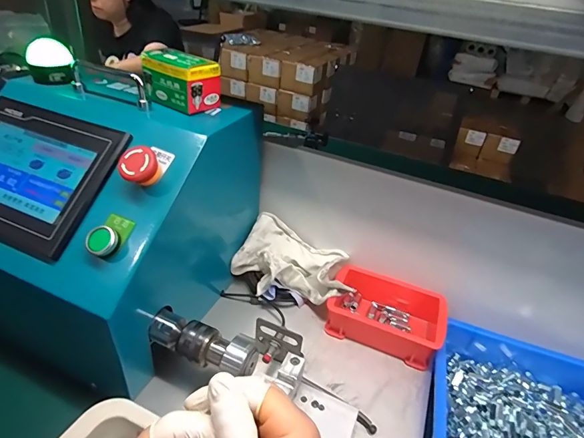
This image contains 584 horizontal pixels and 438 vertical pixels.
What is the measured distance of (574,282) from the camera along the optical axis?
519 mm

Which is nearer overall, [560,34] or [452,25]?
[560,34]

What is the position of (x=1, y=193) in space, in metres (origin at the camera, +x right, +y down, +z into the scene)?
(-0.312, -0.028, 0.402)

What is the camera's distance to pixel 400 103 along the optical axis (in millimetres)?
2182

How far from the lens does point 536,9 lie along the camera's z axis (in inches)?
10.84

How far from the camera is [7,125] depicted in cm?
43.6

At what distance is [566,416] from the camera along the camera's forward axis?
448 millimetres

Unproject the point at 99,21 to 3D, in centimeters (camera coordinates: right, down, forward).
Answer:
(-71.2, -73.3, 138.8)

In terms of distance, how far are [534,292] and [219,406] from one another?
1.714 ft

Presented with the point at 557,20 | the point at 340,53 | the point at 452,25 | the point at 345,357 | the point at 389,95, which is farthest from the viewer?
the point at 340,53

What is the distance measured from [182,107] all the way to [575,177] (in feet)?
7.045

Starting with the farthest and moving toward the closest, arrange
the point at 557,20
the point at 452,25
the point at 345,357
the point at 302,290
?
1. the point at 302,290
2. the point at 345,357
3. the point at 452,25
4. the point at 557,20

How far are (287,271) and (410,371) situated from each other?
210 millimetres

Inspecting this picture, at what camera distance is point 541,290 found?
0.544m

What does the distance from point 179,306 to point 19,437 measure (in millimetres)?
230

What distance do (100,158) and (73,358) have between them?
1.186 ft

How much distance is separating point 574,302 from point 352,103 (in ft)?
6.213

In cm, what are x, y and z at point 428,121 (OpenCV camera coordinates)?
(78.0, -55.8, 213.5)

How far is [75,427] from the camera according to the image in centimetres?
33.1

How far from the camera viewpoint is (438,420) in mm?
400

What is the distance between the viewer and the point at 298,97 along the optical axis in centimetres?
211.3

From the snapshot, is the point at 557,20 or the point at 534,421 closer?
the point at 557,20

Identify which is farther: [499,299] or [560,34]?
[499,299]
